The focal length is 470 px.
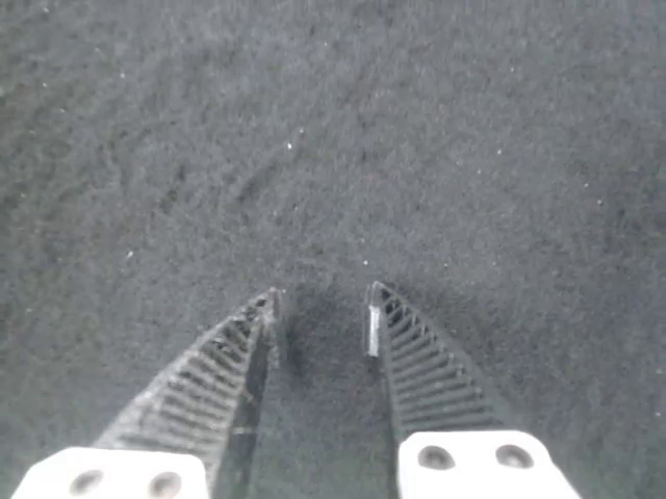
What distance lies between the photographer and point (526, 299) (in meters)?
0.132

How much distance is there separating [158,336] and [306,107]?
7.4 cm

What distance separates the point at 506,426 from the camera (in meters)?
0.083

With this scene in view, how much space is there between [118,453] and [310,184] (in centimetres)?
7.9

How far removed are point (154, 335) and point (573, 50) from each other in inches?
5.54

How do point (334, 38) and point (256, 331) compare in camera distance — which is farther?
point (334, 38)

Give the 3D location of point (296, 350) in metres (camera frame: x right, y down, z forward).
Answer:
(-0.009, 0.030, 0.129)

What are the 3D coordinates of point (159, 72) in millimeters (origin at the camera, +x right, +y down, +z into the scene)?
(-45, -46, 128)

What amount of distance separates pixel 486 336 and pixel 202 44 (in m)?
0.112

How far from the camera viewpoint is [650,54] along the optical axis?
0.442 ft

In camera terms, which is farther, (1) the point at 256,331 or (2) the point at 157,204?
(2) the point at 157,204

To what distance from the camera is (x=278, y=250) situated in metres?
0.129

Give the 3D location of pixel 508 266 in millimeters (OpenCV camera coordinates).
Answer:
(50, 7, 132)

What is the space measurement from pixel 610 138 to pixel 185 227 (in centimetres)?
12.1

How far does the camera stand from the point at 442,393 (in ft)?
0.297

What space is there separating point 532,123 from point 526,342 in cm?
6.1

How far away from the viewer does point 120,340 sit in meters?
0.127

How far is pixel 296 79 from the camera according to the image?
13.0cm

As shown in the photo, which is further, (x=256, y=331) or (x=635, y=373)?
(x=635, y=373)

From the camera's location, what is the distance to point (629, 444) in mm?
132

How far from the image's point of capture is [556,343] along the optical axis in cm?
13.2
